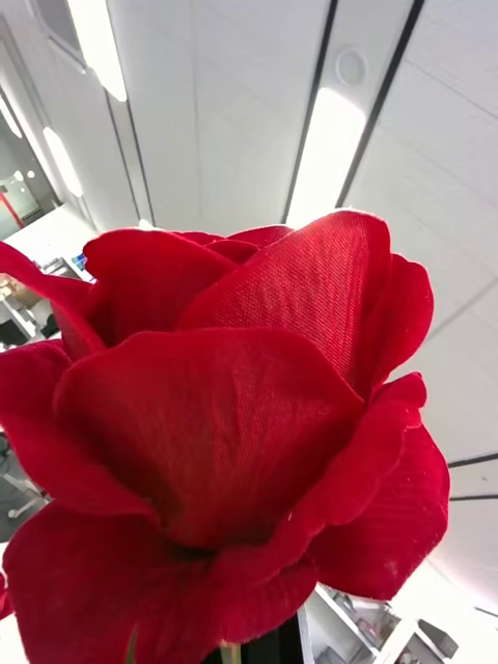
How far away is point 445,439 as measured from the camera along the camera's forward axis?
3359 mm

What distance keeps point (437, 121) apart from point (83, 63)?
331.2cm

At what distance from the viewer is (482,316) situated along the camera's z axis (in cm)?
228.8

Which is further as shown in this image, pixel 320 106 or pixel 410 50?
pixel 320 106

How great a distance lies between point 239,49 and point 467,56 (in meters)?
1.268

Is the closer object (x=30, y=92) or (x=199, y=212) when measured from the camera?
(x=199, y=212)

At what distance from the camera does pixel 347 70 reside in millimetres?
1860

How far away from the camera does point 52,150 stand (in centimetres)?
552.3

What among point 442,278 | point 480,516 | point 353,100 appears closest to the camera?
point 353,100

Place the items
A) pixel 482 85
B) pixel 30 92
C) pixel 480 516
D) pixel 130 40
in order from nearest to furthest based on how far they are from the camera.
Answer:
pixel 482 85 < pixel 130 40 < pixel 480 516 < pixel 30 92

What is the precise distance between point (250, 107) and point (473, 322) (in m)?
1.862

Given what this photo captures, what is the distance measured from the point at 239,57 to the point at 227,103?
33.5 cm

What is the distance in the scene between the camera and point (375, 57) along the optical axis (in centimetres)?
173.6

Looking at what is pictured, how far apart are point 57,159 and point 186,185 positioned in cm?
300.3

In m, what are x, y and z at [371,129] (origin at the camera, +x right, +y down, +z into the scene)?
(0.616, -1.002, 1.990)

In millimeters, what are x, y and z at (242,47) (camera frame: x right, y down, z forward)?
(-25, -1576, 2223)

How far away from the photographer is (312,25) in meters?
1.844

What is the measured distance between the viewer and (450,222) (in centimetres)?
203.1

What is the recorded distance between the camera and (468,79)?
1556 mm

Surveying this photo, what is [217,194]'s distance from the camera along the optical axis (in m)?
3.409

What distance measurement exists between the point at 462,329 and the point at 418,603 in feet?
14.313

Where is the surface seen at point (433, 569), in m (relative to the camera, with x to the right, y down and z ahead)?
(2.478, 3.157, 5.354)
